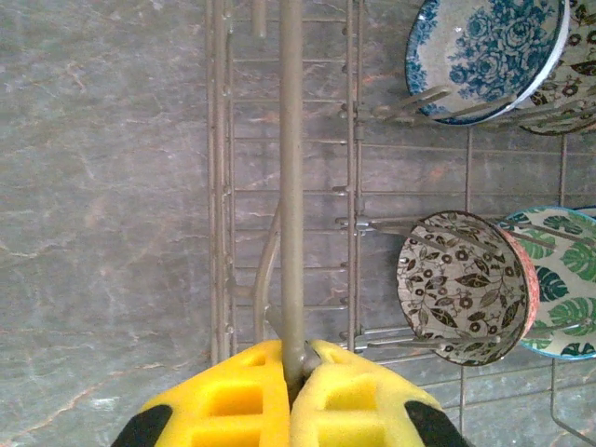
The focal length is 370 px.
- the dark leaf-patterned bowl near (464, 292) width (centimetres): 10.3
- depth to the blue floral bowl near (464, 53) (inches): 11.9
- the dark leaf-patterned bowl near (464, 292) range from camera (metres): 0.303
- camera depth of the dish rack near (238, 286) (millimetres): 308
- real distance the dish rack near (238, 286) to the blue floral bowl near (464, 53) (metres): 0.271
